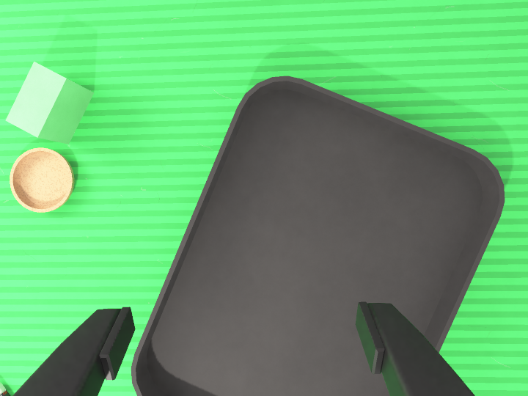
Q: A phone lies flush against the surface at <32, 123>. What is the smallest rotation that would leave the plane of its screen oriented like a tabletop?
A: approximately 0 deg
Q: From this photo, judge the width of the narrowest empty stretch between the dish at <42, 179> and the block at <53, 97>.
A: approximately 1.0 cm
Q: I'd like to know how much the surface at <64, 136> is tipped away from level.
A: approximately 90 deg
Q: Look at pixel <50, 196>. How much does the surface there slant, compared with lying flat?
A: approximately 0 deg
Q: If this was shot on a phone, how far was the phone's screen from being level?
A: approximately 3 deg
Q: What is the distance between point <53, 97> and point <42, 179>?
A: approximately 8.4 cm
